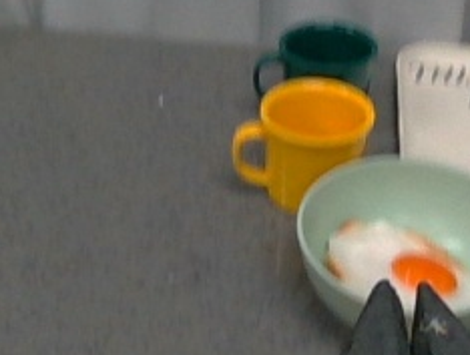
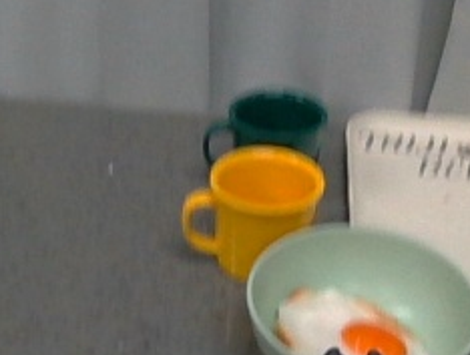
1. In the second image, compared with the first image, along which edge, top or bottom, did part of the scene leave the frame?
bottom
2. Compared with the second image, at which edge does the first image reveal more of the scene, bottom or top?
bottom
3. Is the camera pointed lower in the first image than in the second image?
yes
